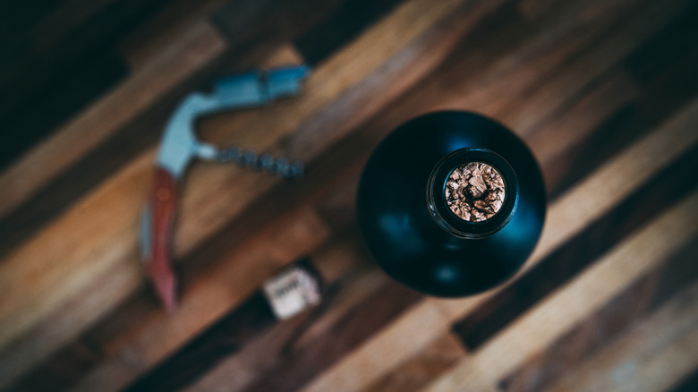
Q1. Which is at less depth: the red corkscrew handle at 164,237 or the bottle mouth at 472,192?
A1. bottle mouth

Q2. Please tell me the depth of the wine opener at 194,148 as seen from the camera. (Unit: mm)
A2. 300

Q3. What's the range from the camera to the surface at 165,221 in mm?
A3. 298

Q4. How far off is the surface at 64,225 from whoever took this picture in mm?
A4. 310

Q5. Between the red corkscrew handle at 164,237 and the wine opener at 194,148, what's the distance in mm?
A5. 53

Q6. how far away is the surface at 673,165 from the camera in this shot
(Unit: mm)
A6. 300

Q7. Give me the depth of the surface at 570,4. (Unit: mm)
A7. 303

